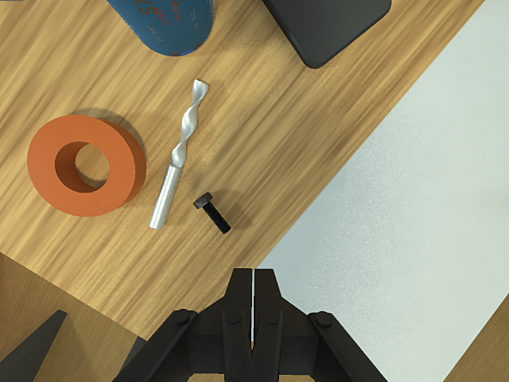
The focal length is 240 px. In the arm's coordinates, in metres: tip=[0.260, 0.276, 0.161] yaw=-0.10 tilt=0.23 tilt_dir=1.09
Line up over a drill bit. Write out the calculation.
Drill bit: at (176, 159)
Where the gripper would land: (244, 221)
Gap right in the image ≈ -0.047 m
Gap up in the image ≈ 0.047 m
Image right, in the arm's axes = (cos(yaw), sin(yaw)) = (cos(-0.10), sin(-0.10)) = (0.995, -0.100)
Image up, in the arm's axes = (-sin(yaw), cos(yaw)) = (0.100, 0.995)
Move = gap right × image right + gap up × image up = -0.047 × (0.995, -0.100) + 0.047 × (0.100, 0.995) = (-0.042, 0.051) m
Target = tip + move = (0.260, 0.276) + (-0.042, 0.051) = (0.218, 0.327) m
Distance to move = √((-0.042)² + 0.051²) = 0.066 m
Lined up before the move (within 0.02 m)? 0.066 ≥ 0.02, so no
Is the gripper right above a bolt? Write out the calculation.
Bolt: at (211, 212)
Where the gripper would land: (244, 221)
Gap right in the image ≈ -0.024 m
Gap up in the image ≈ 0.010 m
Image right, in the arm's axes = (cos(yaw), sin(yaw)) = (cos(-0.10), sin(-0.10)) = (0.995, -0.100)
Image up, in the arm's axes = (-sin(yaw), cos(yaw)) = (0.100, 0.995)
Move = gap right × image right + gap up × image up = -0.024 × (0.995, -0.100) + 0.010 × (0.100, 0.995) = (-0.023, 0.012) m
Target = tip + move = (0.260, 0.276) + (-0.023, 0.012) = (0.237, 0.288) m
Distance to move = √((-0.023)² + 0.012²) = 0.026 m
Lined up (within 0.02 m)? 0.026 ≥ 0.02, so no
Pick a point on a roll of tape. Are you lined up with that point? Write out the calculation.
Roll of tape: at (62, 172)
Where the gripper would land: (244, 221)
Gap right in the image ≈ -0.117 m
Gap up in the image ≈ 0.037 m
Image right, in the arm's axes = (cos(yaw), sin(yaw)) = (cos(-0.10), sin(-0.10)) = (0.995, -0.100)
Image up, in the arm's axes = (-sin(yaw), cos(yaw)) = (0.100, 0.995)
Move = gap right × image right + gap up × image up = -0.117 × (0.995, -0.100) + 0.037 × (0.100, 0.995) = (-0.113, 0.049) m
Target = tip + move = (0.260, 0.276) + (-0.113, 0.049) = (0.147, 0.325) m
Distance to move = √((-0.113)² + 0.049²) = 0.123 m
Lined up (within 0.02 m)? 0.123 ≥ 0.02, so no
